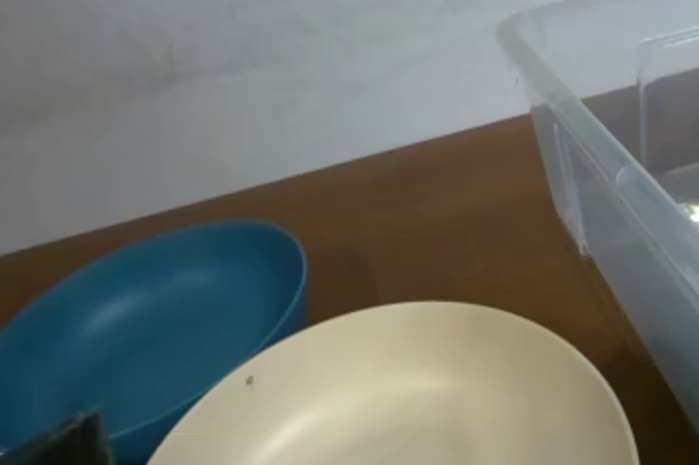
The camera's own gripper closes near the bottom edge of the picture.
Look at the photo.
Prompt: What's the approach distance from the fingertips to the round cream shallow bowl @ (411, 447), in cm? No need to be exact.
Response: 16 centimeters

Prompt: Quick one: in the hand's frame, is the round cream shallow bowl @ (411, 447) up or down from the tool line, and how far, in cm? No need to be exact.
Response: Down 17 centimeters

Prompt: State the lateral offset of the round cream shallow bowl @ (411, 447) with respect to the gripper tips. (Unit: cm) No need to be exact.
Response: Left 1 centimeter

